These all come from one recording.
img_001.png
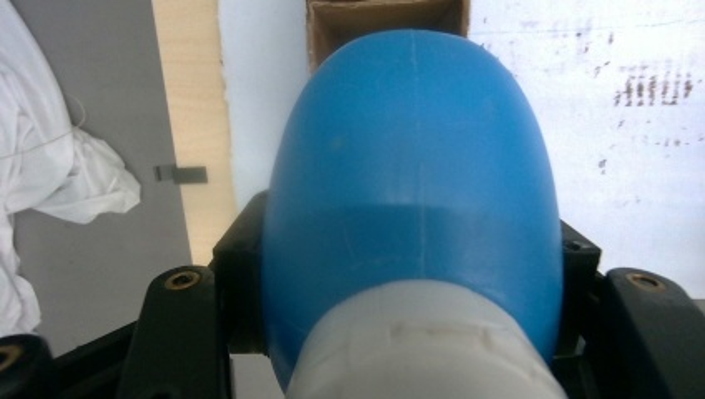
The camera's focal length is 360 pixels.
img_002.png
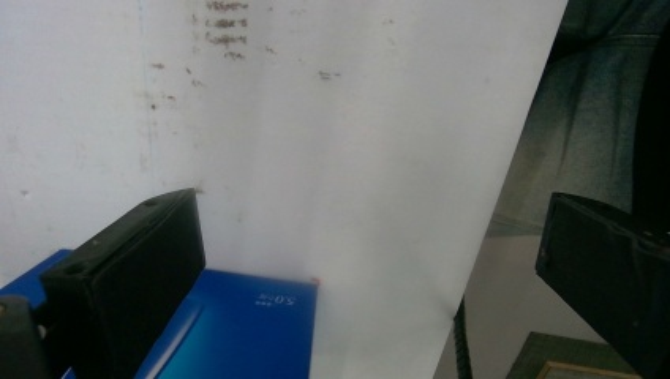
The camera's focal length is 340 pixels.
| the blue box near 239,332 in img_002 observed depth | 27 cm |
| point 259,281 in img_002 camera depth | 32 cm |
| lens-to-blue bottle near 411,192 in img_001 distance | 7 cm |
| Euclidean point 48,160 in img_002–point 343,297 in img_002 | 29 cm |
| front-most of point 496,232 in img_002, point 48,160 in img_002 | point 48,160 in img_002 |
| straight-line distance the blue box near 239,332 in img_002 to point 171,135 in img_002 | 17 cm |
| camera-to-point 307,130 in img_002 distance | 27 cm |
